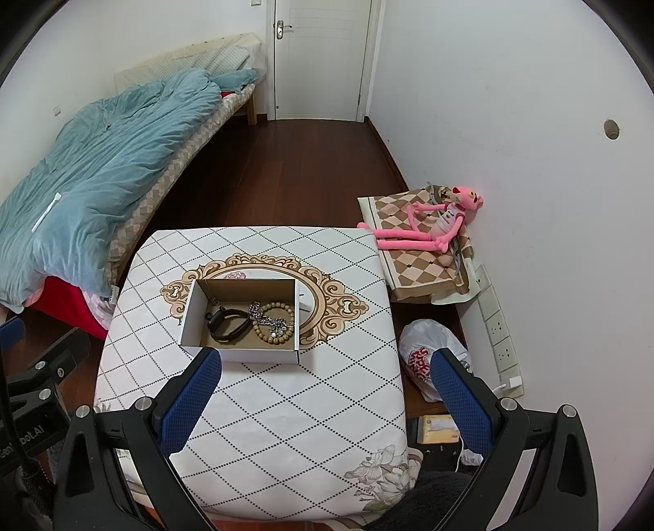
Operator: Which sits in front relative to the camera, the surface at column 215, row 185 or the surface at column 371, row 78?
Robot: the surface at column 215, row 185
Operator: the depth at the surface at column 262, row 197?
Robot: 1.31 m
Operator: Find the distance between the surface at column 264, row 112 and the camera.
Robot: 1.99 m
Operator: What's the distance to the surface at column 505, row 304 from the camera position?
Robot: 0.60 m
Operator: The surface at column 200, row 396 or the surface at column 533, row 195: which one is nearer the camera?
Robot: the surface at column 200, row 396
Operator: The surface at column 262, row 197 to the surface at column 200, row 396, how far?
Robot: 1.36 m
